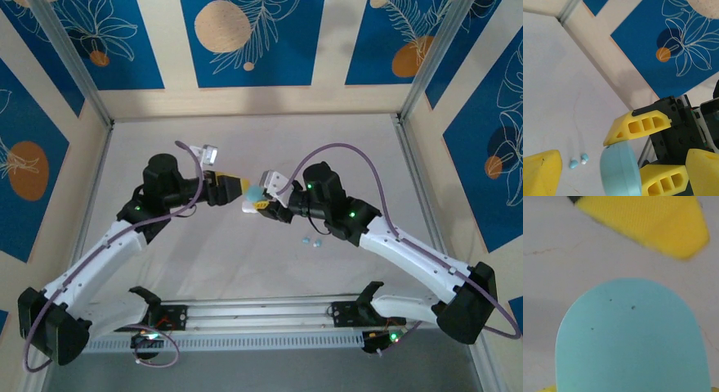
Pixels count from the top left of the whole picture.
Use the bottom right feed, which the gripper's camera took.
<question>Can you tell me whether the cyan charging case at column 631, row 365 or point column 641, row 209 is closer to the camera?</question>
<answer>the cyan charging case at column 631, row 365</answer>
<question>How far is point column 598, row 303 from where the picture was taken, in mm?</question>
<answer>around 79 millimeters</answer>
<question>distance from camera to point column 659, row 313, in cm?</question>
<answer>around 7.7 centimeters</answer>
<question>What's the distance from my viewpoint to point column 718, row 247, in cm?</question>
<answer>around 58.9 centimeters</answer>
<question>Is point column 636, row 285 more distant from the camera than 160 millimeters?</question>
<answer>nope</answer>
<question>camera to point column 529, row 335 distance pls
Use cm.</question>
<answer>around 39.2 centimeters</answer>
